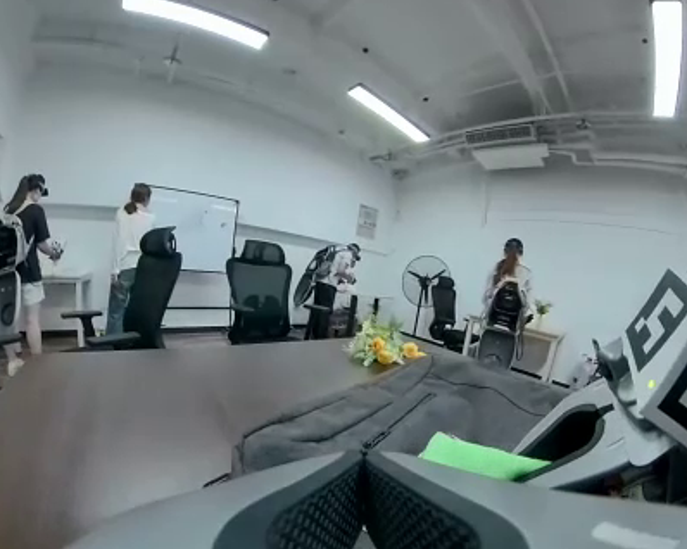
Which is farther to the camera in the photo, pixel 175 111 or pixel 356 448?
pixel 175 111

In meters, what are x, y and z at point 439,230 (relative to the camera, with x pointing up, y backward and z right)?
(0.742, -4.099, 1.528)

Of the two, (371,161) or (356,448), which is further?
(371,161)

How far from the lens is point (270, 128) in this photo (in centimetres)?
330.9

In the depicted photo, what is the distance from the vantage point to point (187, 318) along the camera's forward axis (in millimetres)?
2951

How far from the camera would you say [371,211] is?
4.494 meters

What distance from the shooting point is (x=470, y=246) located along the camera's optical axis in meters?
3.659

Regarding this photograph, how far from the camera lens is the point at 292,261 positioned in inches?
146.82

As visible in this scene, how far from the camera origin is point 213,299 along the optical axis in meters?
3.093

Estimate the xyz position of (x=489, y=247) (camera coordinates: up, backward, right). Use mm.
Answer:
(437, -3437, 2050)

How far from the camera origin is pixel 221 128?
295.0cm

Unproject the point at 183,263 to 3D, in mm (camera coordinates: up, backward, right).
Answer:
(174, -2690, -1759)

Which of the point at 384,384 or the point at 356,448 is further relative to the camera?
the point at 384,384

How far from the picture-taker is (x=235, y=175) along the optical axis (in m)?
3.132

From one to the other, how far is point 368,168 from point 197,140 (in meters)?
2.613

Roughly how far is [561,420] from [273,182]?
146.61 inches

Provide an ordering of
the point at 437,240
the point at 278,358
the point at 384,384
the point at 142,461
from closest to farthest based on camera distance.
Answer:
1. the point at 142,461
2. the point at 384,384
3. the point at 278,358
4. the point at 437,240

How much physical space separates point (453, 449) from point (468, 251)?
3.949m

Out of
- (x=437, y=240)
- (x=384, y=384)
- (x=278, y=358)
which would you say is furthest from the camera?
(x=437, y=240)

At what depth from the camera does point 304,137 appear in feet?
11.861

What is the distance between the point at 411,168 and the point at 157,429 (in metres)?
5.041

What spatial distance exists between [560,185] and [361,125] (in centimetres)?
276.6

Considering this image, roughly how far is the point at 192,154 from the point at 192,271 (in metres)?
1.376
